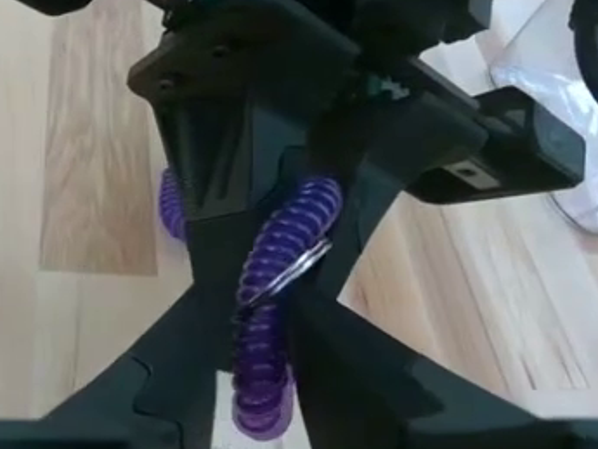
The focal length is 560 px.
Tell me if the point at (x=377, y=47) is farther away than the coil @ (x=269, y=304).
yes
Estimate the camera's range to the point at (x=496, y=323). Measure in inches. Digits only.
11.8
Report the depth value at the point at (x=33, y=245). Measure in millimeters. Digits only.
200
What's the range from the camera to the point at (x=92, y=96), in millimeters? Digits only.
248
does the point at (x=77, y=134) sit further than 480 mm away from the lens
no
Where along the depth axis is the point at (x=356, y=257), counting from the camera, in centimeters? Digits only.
13.8
